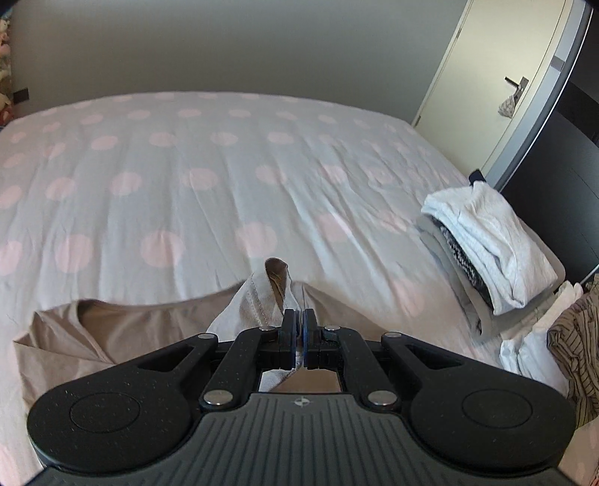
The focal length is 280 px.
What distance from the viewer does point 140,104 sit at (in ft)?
2.235

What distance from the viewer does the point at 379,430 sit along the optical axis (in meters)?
0.049

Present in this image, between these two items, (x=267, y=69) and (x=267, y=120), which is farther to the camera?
(x=267, y=69)

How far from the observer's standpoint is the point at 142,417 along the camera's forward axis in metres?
0.047

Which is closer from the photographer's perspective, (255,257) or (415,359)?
(415,359)

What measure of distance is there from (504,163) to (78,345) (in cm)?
221.2

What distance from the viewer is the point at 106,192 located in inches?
16.47

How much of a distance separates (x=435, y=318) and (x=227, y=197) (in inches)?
17.06

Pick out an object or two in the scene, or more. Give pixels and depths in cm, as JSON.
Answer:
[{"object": "polka-dot bed", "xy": [187, 157], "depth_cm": 54.9}]

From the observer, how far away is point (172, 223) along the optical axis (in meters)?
0.419

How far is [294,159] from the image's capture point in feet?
2.117

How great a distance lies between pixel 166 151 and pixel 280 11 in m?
1.365

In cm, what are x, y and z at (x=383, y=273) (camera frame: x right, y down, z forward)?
(14.6, 4.5, 47.1)

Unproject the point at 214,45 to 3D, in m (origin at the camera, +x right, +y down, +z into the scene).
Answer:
(-0.502, -1.183, 1.241)

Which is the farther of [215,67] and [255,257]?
[215,67]

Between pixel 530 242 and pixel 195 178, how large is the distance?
2.321 ft

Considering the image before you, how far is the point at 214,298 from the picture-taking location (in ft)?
1.171

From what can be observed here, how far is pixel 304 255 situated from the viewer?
0.452 metres
